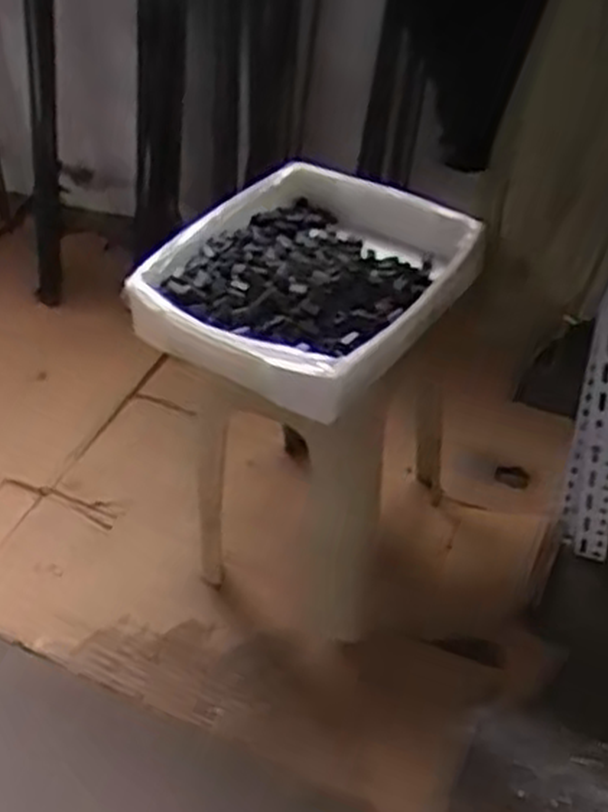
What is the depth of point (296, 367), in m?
1.089
